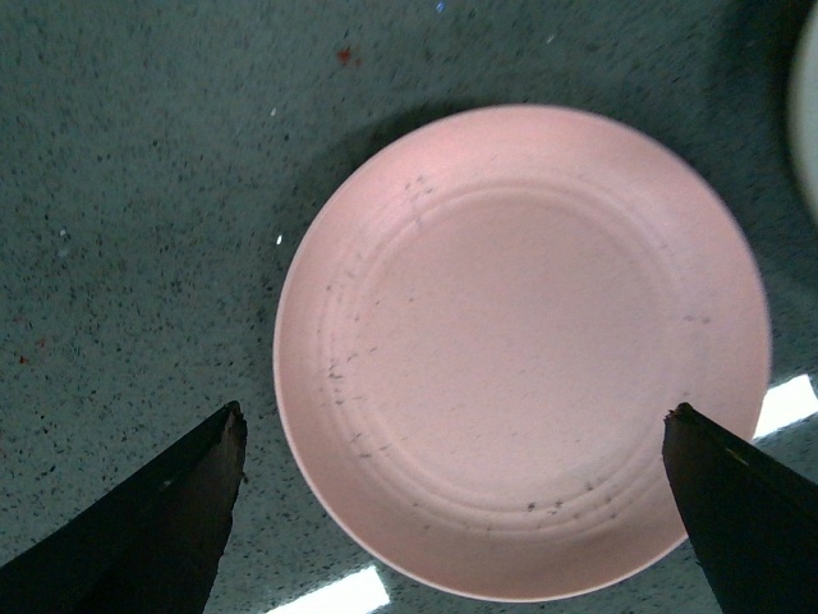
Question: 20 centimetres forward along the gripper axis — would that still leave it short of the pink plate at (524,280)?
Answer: no

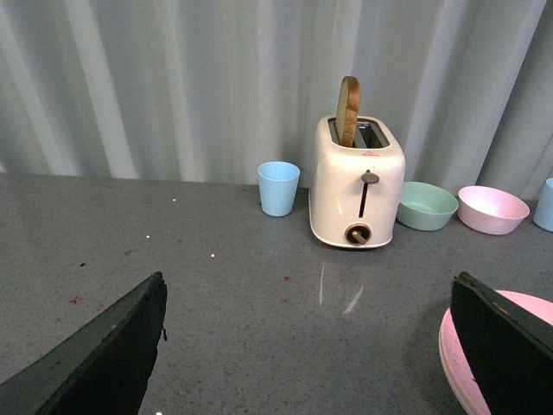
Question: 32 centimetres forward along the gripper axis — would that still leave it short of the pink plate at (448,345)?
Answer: no

